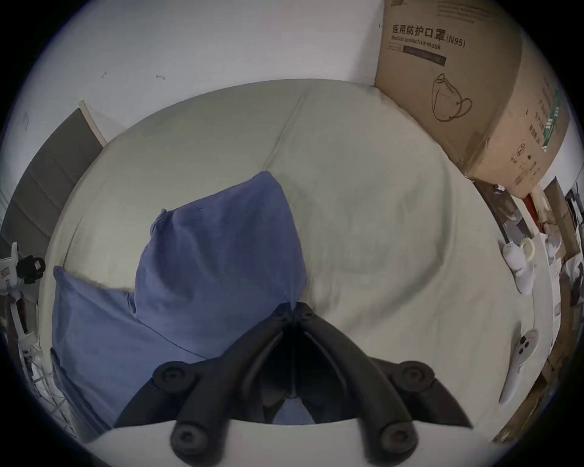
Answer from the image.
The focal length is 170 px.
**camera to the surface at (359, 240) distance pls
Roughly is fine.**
6 in, roughly.

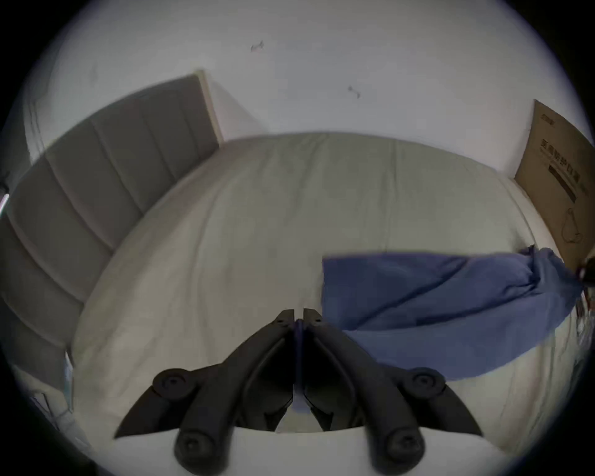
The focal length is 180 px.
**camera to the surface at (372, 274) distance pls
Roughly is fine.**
7 in, roughly.

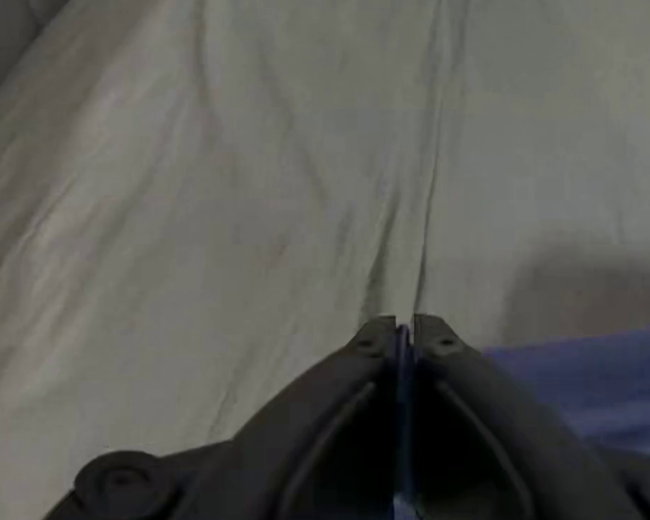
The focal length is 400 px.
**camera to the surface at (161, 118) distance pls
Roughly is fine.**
13 in, roughly.

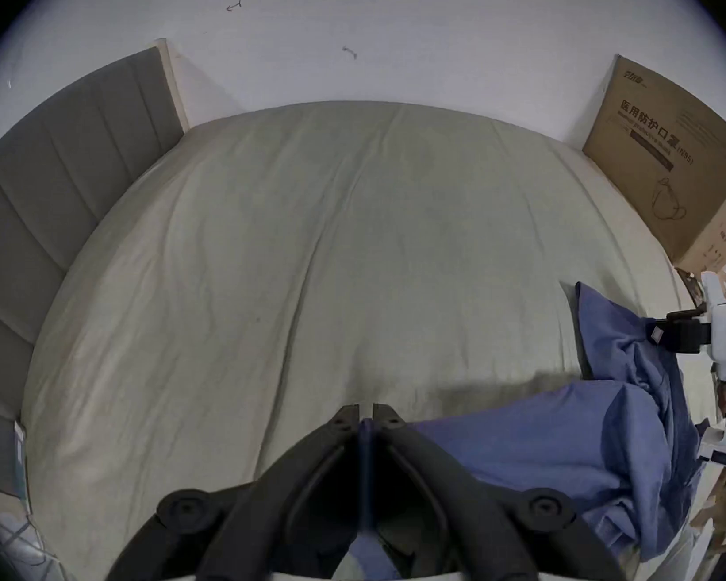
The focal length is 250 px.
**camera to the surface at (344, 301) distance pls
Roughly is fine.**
9 in, roughly.

